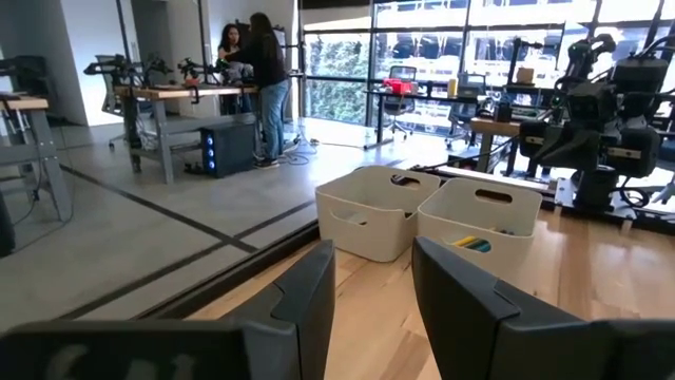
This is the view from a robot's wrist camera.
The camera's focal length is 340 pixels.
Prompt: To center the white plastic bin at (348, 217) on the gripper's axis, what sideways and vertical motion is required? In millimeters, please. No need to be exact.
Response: left 1 mm, down 143 mm

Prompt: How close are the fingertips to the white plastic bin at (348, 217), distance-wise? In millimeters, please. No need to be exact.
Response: 377 mm

